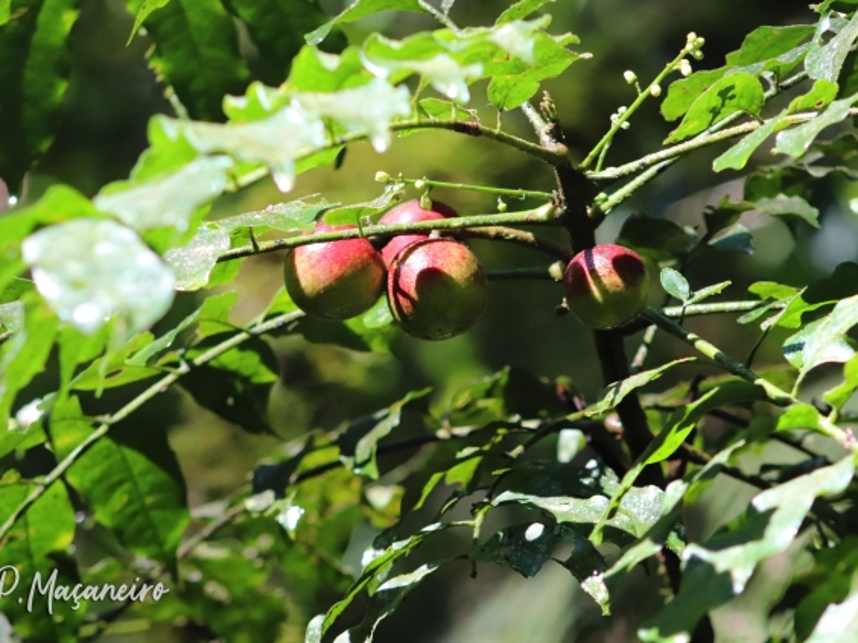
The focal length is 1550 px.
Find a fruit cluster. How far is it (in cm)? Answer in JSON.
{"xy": [446, 280], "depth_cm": 45.6}
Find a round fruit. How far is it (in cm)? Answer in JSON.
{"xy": [437, 289], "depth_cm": 45.6}
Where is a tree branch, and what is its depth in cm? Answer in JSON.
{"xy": [409, 228], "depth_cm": 43.9}
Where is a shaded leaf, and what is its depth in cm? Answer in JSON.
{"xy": [26, 72], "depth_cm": 51.7}
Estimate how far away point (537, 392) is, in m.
0.54
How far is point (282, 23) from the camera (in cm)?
54.3
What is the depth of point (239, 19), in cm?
54.1
